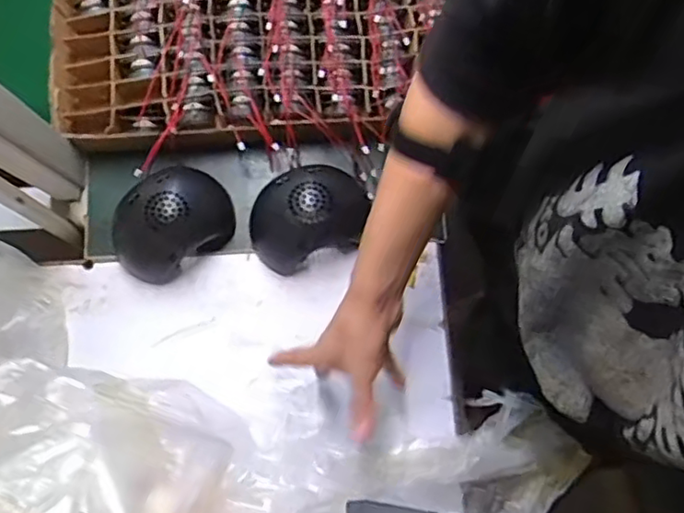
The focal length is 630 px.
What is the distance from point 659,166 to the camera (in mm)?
286

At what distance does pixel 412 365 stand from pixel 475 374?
76.0 cm

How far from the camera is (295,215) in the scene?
62.2 cm

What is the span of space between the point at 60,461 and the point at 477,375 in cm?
109.6

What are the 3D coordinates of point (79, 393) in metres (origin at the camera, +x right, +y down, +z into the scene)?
(-0.185, 0.096, 0.442)

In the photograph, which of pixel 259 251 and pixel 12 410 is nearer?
pixel 12 410

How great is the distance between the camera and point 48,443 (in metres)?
0.410

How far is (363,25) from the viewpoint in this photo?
0.683 metres

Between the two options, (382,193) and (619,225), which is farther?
(382,193)

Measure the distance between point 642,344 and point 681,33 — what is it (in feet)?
0.615

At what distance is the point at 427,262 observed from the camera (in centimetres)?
68.3

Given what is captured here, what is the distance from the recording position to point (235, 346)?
66.9 centimetres

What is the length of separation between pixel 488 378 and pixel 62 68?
41.54 inches

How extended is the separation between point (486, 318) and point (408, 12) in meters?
0.818

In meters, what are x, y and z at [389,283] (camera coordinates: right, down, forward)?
(0.037, 0.021, 0.501)

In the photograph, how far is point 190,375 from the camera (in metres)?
0.657

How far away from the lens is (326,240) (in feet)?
2.125

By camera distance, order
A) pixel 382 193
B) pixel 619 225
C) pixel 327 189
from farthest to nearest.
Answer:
pixel 327 189 > pixel 382 193 > pixel 619 225

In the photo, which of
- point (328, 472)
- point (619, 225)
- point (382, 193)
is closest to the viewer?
point (619, 225)

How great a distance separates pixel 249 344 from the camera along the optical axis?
0.670 meters

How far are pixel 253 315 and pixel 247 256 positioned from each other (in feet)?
0.212

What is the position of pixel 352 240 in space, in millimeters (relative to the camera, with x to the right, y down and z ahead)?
(10, -18, 667)

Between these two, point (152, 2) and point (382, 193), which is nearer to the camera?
point (382, 193)
